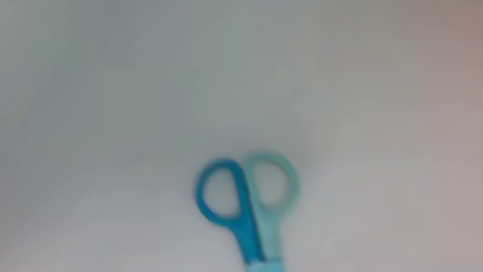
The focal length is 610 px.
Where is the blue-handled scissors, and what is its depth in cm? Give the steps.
Location: (255, 226)
Opposite edges: (247, 158), (247, 270)
Size in pixels = 270 - 158 = 112 px
Actual size: about 5.6 cm
Depth = focal length * actual size / size in pixels = 610 * 5.6 / 112 = 30.5 cm
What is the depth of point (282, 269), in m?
0.302
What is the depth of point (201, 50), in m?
0.356
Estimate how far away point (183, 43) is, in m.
0.360
